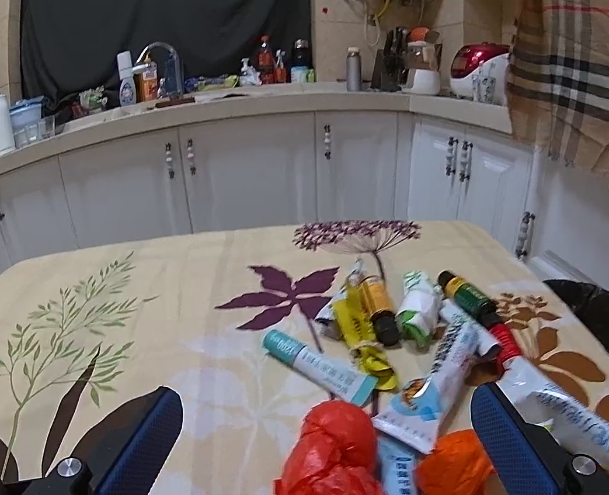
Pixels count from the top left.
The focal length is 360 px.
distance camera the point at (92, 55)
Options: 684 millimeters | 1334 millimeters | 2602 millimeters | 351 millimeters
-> 1334 millimeters
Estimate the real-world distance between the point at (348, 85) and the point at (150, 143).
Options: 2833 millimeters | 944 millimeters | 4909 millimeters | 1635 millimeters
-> 944 millimeters
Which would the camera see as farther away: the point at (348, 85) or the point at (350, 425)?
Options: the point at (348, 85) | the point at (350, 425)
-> the point at (348, 85)
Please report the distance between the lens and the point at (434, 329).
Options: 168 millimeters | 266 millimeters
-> 266 millimeters
